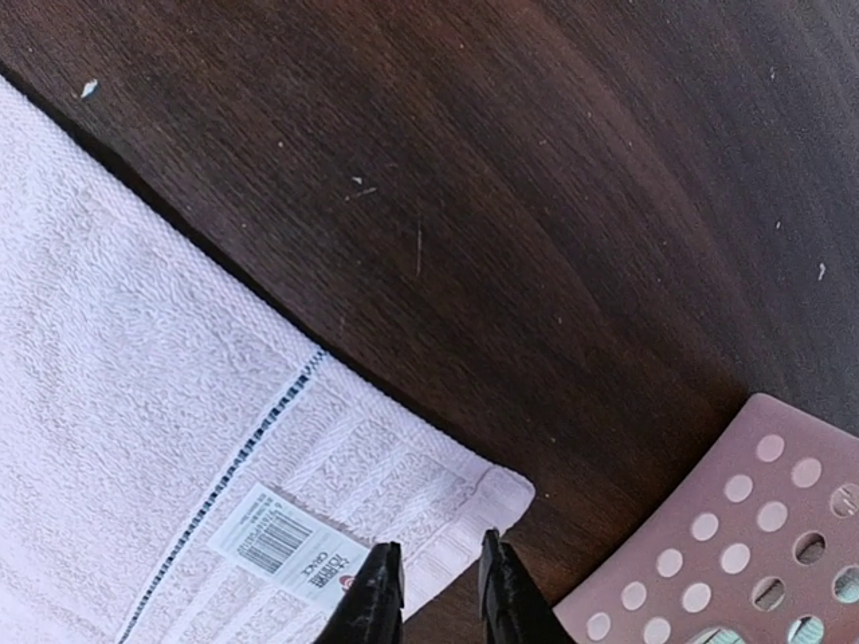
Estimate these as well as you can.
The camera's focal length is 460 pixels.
<question>Right or left: which way would the pink towel at (163, 395) need to move to be horizontally centred in the frame?
Options: left | right</question>
<answer>right</answer>
<question>Considering only horizontal position, should the label at (270, 537) be moved right or left to be centred in the frame?
Options: left | right</question>
<answer>right</answer>
<question>If you start at the pink towel at (163, 395) and move toward the label at (270, 537) in the picture, do you go down or up?
Options: up | down</question>
<answer>down</answer>
